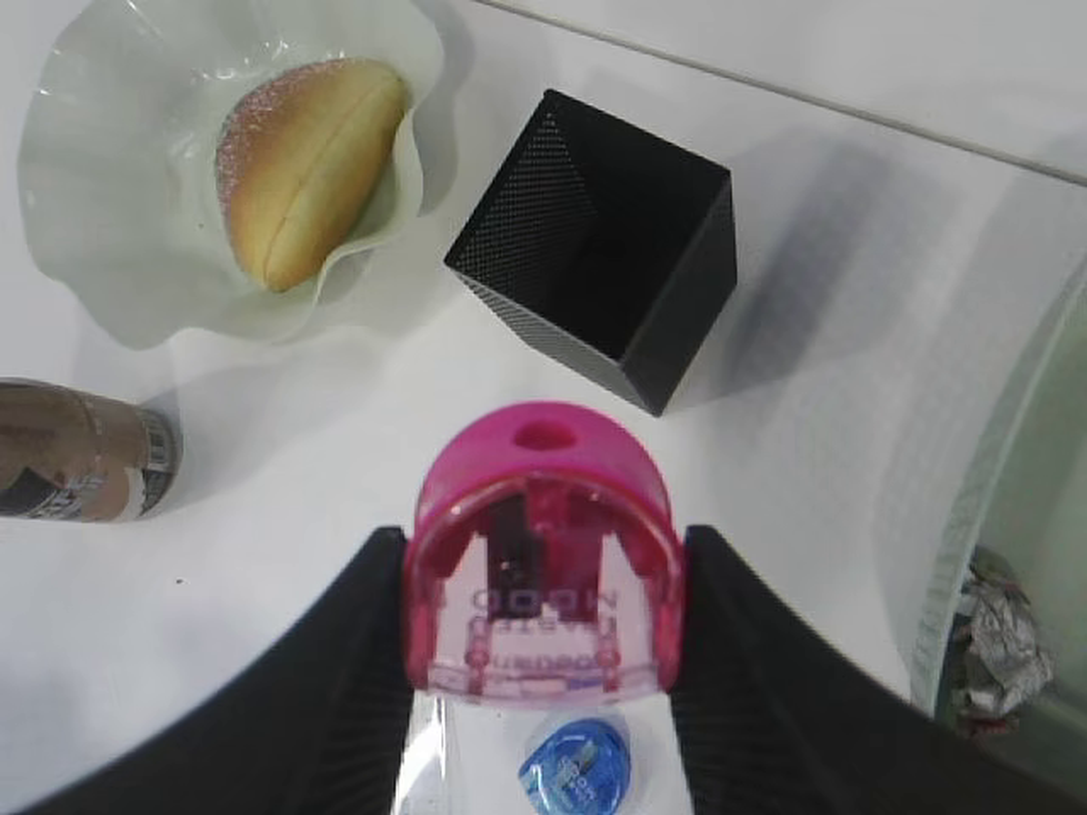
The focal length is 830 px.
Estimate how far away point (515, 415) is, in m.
0.108
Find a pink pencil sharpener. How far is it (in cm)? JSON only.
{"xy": [546, 556], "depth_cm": 10.2}
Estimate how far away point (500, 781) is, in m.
0.344
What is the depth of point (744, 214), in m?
0.374
